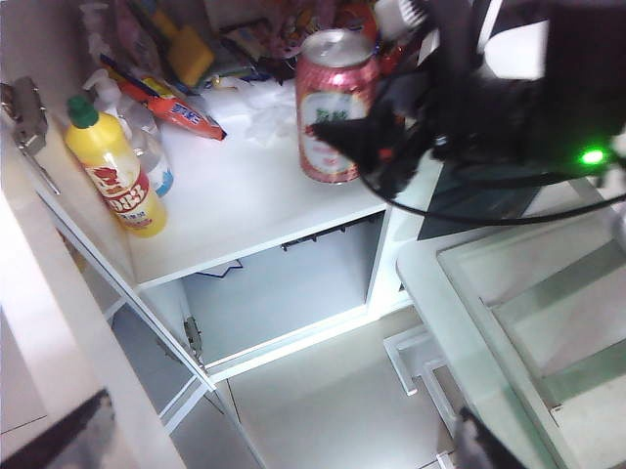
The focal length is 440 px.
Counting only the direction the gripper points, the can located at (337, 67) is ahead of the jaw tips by 286 millimeters.
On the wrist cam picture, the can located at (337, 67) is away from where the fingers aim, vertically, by 28 millimeters up.
